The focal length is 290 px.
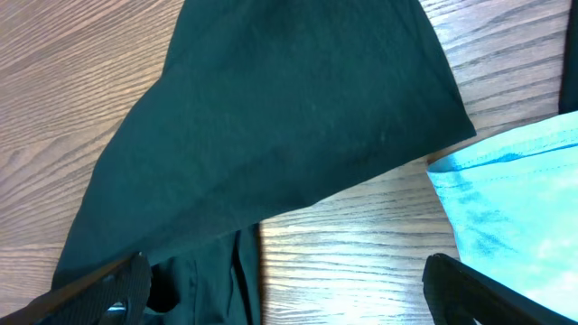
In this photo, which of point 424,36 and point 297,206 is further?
point 297,206

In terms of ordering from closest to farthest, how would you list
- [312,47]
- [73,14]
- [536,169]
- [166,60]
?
1. [536,169]
2. [312,47]
3. [166,60]
4. [73,14]

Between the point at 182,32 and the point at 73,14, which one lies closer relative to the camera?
the point at 182,32

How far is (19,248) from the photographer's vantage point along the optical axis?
14.97 inches

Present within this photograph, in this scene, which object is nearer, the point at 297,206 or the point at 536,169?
the point at 536,169

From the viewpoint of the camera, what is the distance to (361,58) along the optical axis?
7.64 inches

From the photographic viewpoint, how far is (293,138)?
21.8 centimetres

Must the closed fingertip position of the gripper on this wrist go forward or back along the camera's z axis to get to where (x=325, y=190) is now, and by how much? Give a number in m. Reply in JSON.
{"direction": "forward", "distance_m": 0.125}

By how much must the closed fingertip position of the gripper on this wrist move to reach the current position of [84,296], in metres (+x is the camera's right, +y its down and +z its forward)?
(-0.046, -0.004, -0.029)

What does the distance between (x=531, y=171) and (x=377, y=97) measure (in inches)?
3.84

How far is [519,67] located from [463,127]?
1.71 inches

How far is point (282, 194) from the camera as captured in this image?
23.0 centimetres

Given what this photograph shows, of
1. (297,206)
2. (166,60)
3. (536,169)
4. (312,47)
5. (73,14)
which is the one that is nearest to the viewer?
(536,169)

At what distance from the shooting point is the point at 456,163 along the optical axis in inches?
7.21

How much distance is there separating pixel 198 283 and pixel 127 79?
0.202 meters

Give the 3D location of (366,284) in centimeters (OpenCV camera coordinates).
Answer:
(6.0, 9.4, 22.1)

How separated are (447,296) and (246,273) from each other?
19.9cm

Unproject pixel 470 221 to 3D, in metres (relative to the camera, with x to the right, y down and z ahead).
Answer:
(0.115, 0.038, 0.181)

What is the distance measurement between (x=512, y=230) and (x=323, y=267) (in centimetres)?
12.8

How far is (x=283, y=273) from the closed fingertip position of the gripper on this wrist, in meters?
0.162

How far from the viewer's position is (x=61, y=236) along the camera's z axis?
1.132ft

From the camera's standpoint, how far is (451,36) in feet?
0.578

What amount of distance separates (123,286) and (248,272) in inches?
7.22

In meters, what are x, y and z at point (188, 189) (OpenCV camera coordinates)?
(-0.085, 0.024, 0.255)

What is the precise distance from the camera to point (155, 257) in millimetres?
275

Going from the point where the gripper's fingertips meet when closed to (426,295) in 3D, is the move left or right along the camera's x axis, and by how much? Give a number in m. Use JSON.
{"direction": "right", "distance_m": 0.046}

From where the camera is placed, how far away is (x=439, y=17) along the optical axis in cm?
17.7
